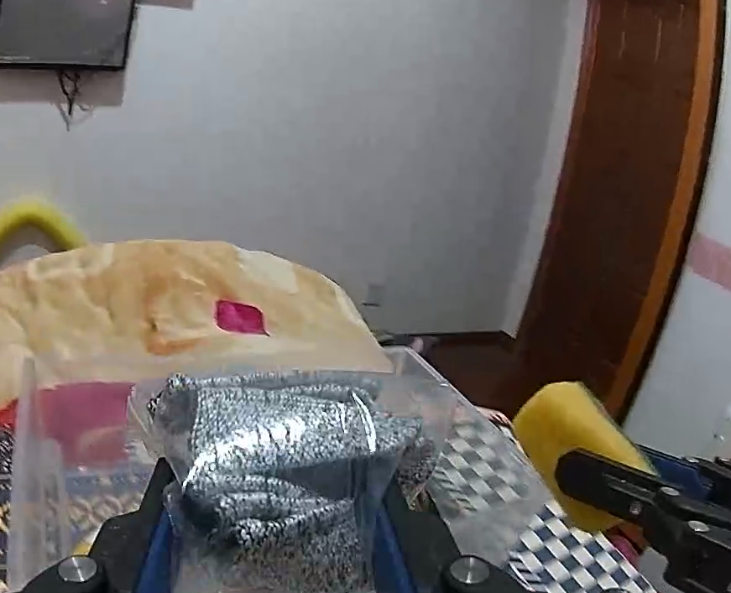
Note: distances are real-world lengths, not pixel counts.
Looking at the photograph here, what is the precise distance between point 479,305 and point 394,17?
136.4cm

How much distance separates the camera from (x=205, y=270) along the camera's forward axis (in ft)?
2.713

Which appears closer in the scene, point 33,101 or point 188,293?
point 188,293

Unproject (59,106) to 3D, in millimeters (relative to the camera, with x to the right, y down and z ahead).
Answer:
(-843, -569, 1215)

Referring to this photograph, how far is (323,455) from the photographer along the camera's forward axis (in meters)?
0.102

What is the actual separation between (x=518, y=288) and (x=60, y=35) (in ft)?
7.293

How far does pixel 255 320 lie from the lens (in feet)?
2.651

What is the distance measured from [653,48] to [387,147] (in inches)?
51.37

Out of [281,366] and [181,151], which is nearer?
[281,366]

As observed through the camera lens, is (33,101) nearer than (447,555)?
No

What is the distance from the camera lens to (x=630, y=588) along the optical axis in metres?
0.277

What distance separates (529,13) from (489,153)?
70.7 centimetres

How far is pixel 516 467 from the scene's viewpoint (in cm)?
26.6

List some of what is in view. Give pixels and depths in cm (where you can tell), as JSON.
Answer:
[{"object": "clear plastic bin", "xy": [36, 471]}, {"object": "folded orange blanket", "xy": [150, 312], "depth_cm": 73.0}]

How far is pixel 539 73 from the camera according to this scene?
213.7 cm

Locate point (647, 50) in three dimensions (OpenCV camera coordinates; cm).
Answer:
(126.5, -107.2, 181.9)

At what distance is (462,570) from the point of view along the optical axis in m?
0.073

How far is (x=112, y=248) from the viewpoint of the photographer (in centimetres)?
78.5
